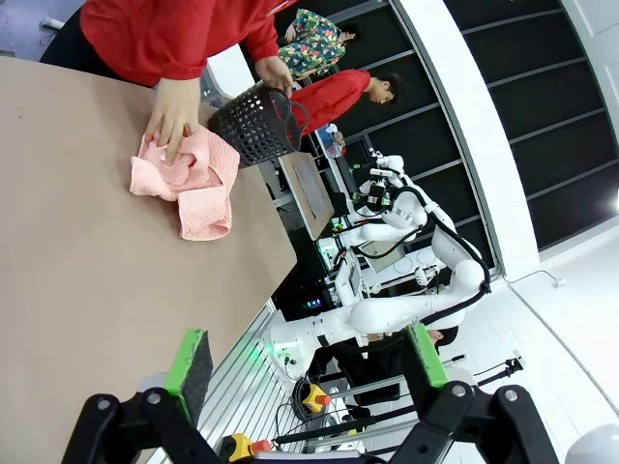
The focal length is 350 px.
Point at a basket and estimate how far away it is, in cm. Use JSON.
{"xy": [256, 123], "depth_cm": 89.9}
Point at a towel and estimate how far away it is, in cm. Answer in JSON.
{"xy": [198, 181], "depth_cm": 64.1}
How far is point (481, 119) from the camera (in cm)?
410.7
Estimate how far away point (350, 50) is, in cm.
445.3
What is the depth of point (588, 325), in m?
2.703
